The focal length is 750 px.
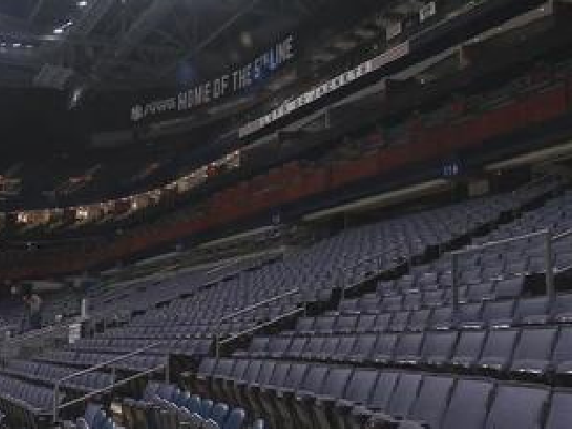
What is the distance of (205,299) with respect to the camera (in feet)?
51.8

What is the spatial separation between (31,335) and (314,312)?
8.22 m

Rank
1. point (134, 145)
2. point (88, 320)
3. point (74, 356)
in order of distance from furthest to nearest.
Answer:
point (134, 145) → point (88, 320) → point (74, 356)

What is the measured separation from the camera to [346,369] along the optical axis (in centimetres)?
516

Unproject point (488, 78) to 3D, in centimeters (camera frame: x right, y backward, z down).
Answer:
(411, -1515, -277)

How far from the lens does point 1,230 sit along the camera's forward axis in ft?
118

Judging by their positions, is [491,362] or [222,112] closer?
[491,362]

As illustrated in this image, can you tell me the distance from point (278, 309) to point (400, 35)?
33.0ft

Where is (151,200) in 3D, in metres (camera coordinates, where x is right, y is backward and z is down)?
(-5.80, -32.31, -0.58)

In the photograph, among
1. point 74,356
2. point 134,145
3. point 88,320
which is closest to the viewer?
point 74,356

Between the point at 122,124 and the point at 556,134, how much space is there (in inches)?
1029

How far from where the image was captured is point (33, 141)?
37.0 meters

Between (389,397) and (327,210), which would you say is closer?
(389,397)

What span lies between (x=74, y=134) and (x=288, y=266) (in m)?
23.2

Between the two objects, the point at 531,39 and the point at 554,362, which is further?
the point at 531,39

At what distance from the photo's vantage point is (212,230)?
25.1 metres

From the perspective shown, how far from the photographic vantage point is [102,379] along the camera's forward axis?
28.2ft

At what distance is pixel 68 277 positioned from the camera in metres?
35.4

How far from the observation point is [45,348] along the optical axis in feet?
54.4

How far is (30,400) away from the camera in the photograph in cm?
836

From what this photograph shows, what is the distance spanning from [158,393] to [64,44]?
21.0 metres

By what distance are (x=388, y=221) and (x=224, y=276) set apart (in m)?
4.58

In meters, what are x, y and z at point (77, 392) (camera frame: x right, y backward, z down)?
(-2.28, -8.24, 1.95)
